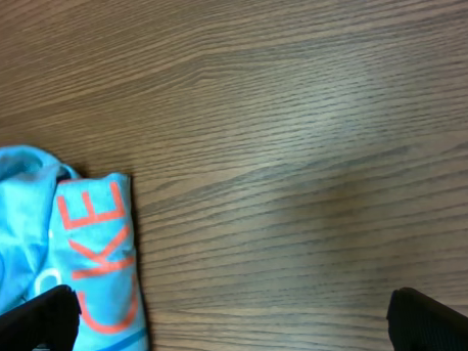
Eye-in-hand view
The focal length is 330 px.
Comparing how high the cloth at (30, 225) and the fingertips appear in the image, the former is higher.
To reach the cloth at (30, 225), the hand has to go left.
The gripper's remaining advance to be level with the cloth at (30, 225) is 0.187 metres.
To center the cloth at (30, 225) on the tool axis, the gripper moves 0.188 metres left and 0.091 metres down.
